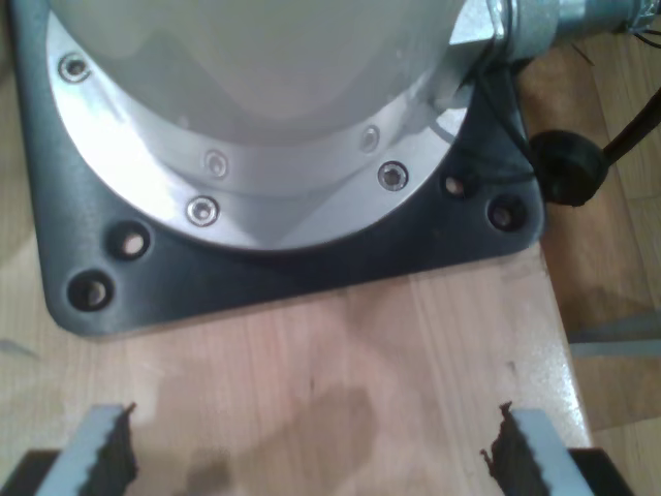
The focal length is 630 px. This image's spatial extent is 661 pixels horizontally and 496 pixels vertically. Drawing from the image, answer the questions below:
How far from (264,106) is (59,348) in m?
0.121

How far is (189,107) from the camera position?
9.3cm

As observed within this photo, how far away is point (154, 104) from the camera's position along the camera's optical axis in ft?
0.313

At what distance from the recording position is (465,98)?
0.161 metres

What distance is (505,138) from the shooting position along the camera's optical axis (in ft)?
0.650

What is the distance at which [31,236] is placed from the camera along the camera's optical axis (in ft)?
0.598

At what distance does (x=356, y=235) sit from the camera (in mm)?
172

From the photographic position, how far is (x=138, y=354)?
18.0cm

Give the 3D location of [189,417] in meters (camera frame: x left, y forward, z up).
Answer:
(0.040, 0.179, -0.047)

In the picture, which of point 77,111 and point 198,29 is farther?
point 77,111

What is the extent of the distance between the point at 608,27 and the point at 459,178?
0.052 m

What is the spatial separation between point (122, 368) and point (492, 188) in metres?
0.122

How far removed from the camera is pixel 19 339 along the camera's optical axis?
0.583ft

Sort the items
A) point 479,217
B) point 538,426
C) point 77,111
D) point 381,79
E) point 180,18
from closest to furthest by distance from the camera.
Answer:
point 180,18 < point 381,79 < point 538,426 < point 77,111 < point 479,217

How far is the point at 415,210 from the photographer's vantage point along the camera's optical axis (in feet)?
0.583

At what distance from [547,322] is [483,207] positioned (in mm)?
40

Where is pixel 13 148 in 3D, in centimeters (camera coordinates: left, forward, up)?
(9.3, 18.6, 3.0)

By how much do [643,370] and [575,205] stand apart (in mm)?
862

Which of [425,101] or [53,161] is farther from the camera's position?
[53,161]

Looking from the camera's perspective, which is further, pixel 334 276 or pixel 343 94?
pixel 334 276

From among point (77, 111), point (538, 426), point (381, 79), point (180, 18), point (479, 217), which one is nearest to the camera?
point (180, 18)

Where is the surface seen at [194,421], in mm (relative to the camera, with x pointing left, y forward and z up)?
(39, 179, -48)

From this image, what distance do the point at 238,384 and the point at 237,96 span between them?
4.45 inches
